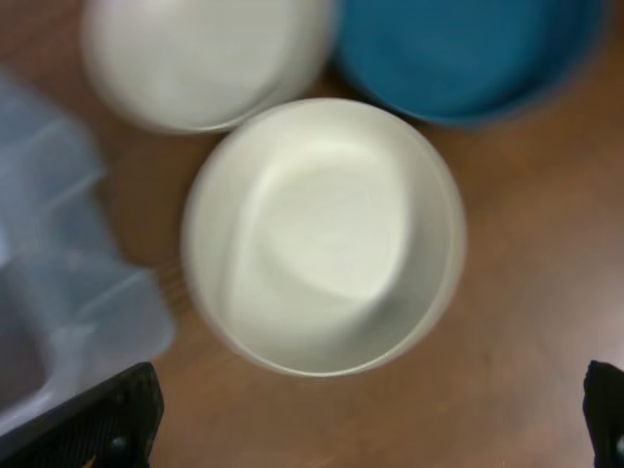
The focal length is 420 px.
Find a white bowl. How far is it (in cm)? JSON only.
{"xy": [324, 233], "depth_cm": 35.8}
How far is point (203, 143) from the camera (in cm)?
38.6
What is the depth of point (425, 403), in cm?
32.9
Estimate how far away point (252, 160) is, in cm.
34.4
